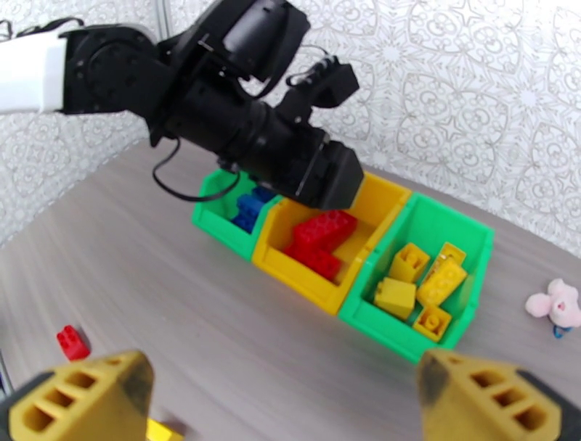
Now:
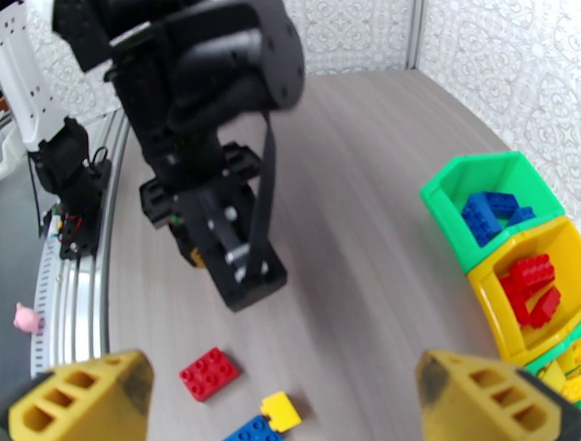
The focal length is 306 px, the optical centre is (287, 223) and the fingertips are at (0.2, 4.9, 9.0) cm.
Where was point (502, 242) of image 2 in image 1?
[263, 221]
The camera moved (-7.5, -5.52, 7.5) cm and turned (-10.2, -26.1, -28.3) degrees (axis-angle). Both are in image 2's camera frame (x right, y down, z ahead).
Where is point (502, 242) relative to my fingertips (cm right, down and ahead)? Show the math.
Same point in image 1: (263, 221)
Lens distortion: too large to triangulate
Estimated depth ≈ 24.4 cm
Right of the camera ≈ 21.7 cm
Down from the camera ≈ 1.9 cm
From the fingertips = (right, down, depth) − fingertips = (21.7, 1.9, 24.4) − (0.2, 4.9, 9.0) = (21.5, -3.0, 15.4) cm
If I closed now, would that point be between the fingertips? no
